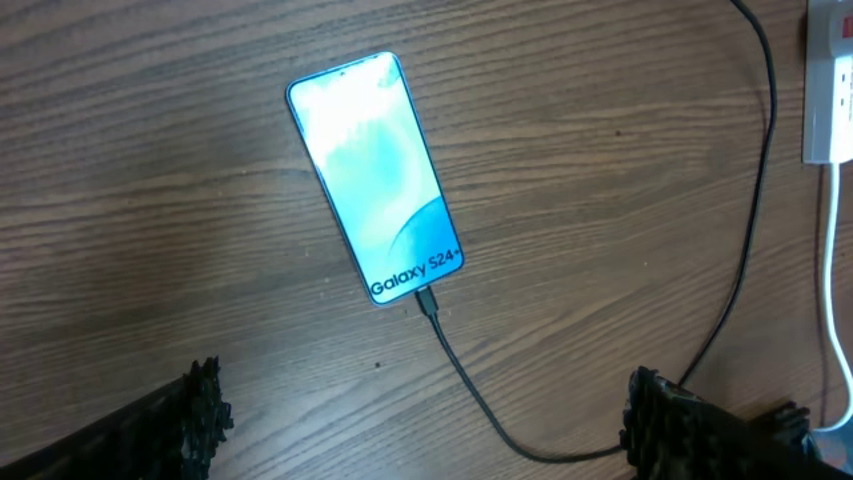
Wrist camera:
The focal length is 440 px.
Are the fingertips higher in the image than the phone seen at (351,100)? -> no
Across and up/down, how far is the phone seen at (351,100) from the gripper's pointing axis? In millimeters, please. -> left 48 mm; up 31 mm
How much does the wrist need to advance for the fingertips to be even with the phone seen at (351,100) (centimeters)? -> 21.6 cm
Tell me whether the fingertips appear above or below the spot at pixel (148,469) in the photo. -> above
